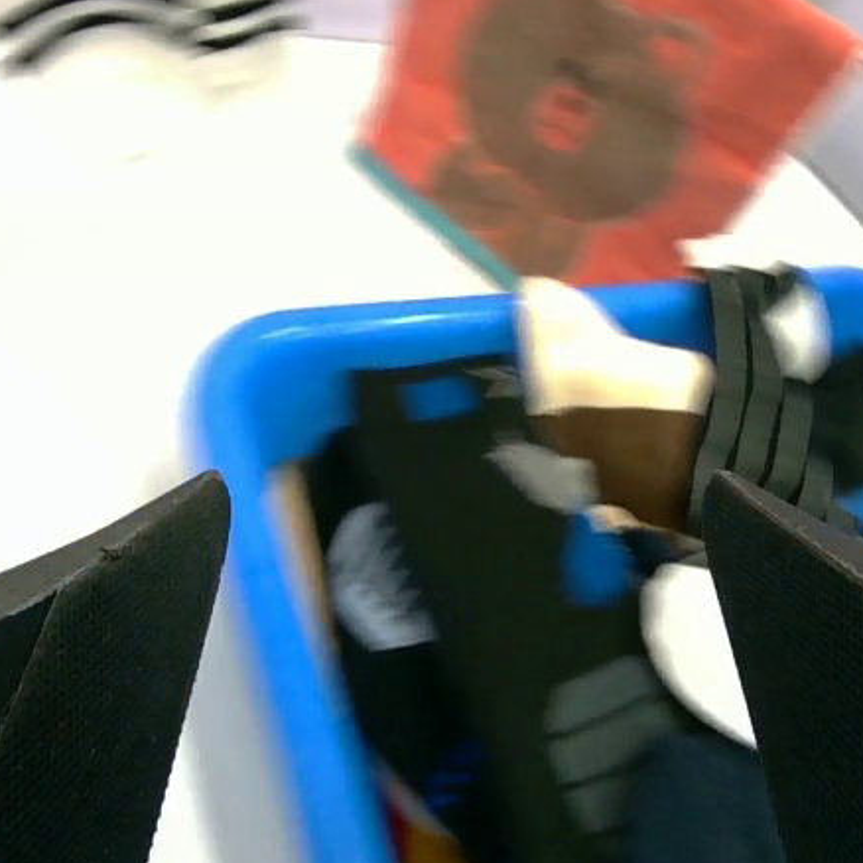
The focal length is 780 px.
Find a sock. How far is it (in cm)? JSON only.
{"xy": [562, 692], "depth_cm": 23.4}
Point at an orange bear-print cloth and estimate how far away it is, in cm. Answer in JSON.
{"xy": [596, 87], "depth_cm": 45.2}
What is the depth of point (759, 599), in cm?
12.4
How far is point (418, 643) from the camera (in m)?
0.247
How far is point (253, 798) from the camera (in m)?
0.288
